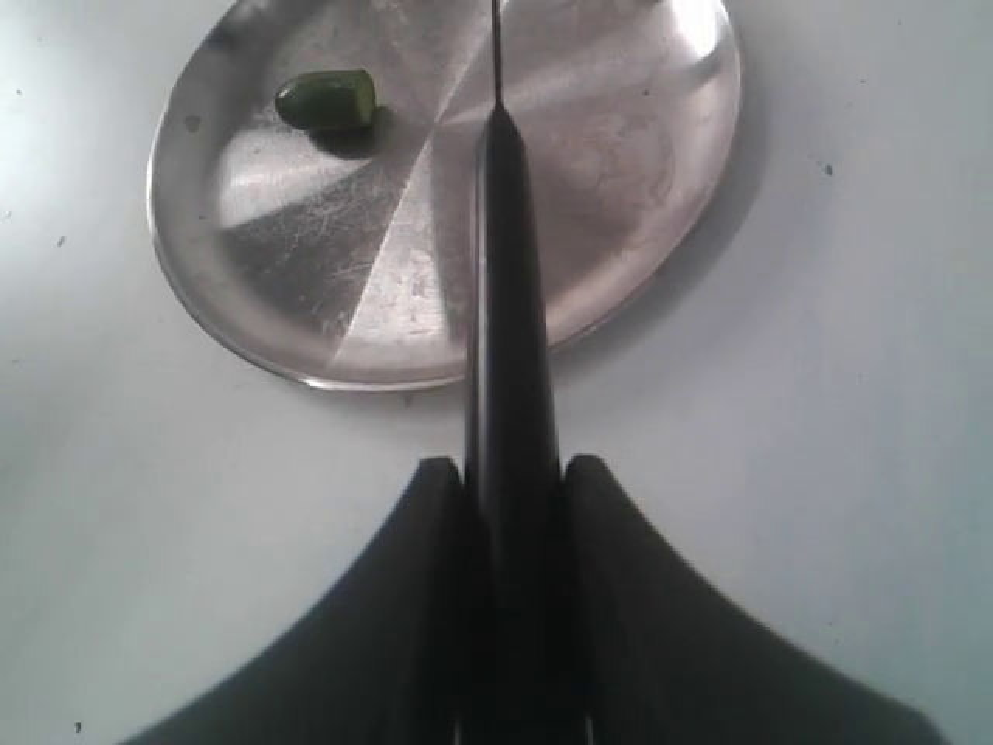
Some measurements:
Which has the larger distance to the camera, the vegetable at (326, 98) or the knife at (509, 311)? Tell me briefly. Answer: The vegetable, I'd say.
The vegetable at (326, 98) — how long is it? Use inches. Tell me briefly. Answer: Around 1.8 inches, longest side.
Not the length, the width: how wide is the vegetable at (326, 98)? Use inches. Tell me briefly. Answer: Maybe 1.0 inches.
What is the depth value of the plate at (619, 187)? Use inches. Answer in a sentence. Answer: The plate at (619, 187) sits about 12.3 inches away.
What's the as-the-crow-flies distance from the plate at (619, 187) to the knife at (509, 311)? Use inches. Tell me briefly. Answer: Straight line: 7.8 inches.
